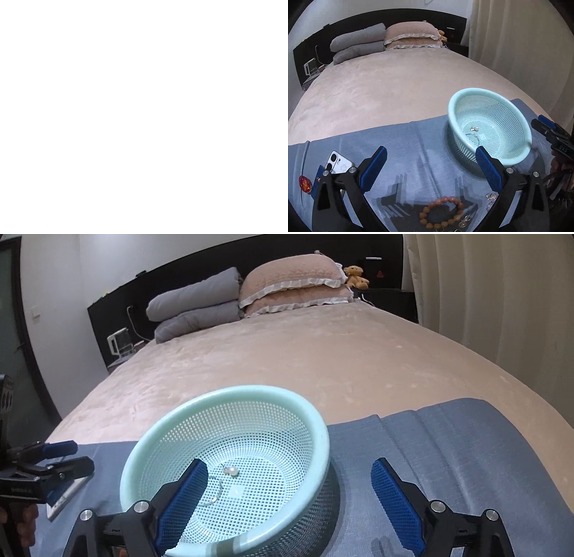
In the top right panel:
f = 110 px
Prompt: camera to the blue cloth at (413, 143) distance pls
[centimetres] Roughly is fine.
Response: Looks like 22 cm.

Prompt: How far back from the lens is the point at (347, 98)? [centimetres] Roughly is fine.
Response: Roughly 32 cm.

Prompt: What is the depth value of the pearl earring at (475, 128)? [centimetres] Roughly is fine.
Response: Roughly 27 cm.

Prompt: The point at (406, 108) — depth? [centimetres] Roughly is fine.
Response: Close to 30 cm.

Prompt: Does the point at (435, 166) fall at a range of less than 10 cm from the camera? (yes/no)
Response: No.

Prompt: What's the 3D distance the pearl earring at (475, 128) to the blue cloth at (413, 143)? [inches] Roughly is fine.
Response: Approximately 6 in.

